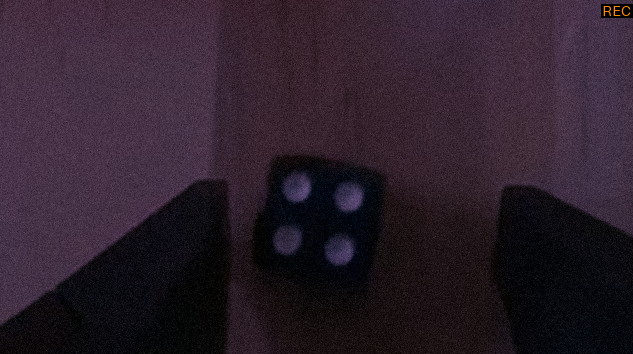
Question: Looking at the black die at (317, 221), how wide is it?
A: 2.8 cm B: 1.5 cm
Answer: B: 1.5 cm

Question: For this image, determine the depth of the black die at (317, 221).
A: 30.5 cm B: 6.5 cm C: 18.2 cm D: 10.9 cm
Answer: D: 10.9 cm

